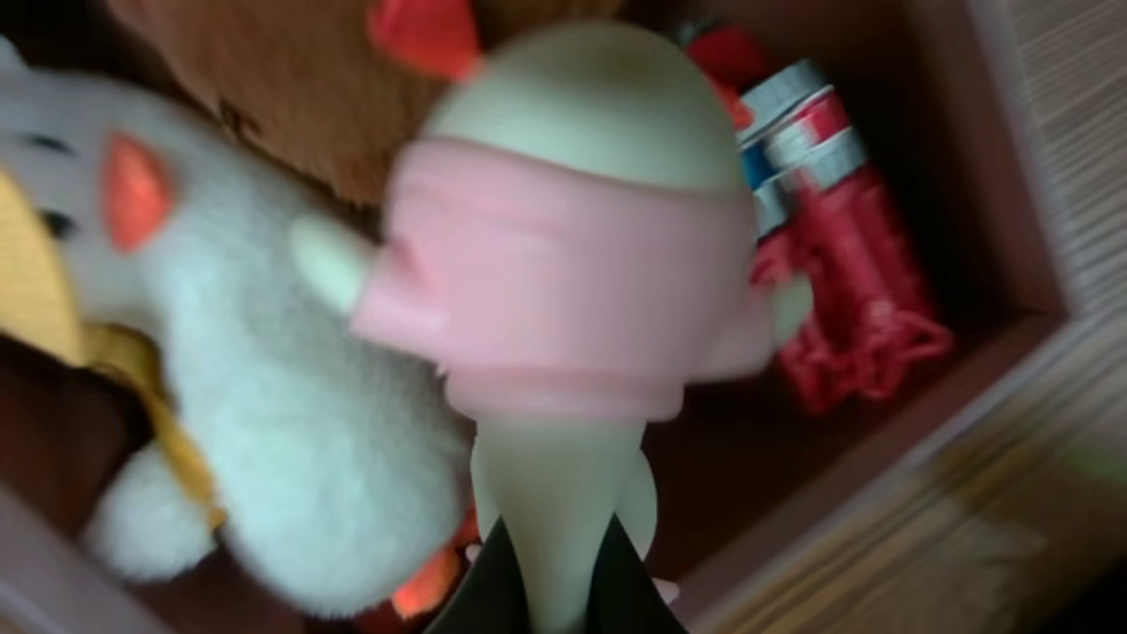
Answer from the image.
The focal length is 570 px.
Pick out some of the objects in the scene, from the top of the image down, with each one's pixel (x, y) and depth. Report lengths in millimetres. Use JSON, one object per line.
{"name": "brown box", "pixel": [932, 88], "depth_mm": 124}
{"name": "red toy robot", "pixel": [826, 215], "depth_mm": 124}
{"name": "white plush duck", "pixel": [331, 465], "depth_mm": 110}

